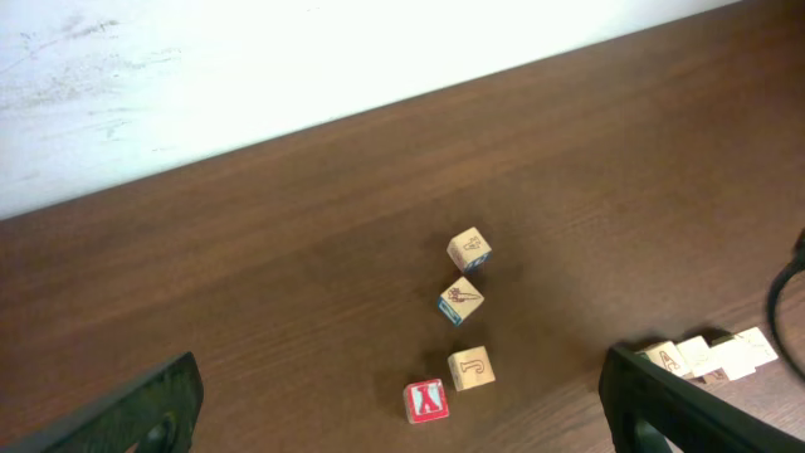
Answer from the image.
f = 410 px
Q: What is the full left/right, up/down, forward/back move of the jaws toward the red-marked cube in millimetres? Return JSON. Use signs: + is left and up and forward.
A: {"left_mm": -19, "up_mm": -207, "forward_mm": 169}
